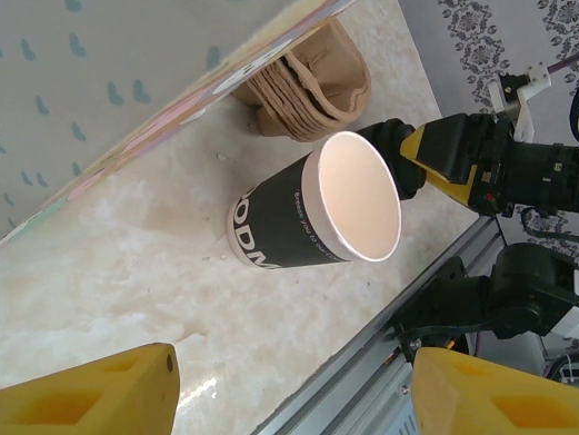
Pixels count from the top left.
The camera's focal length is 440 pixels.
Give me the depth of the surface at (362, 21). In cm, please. 59.3 centimetres
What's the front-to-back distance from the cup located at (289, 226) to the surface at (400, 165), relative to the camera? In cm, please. 16.1 centimetres
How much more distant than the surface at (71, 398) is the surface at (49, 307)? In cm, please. 16.7 centimetres
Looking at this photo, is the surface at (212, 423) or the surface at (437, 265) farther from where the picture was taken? the surface at (437, 265)
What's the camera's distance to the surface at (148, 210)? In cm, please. 29.6 centimetres
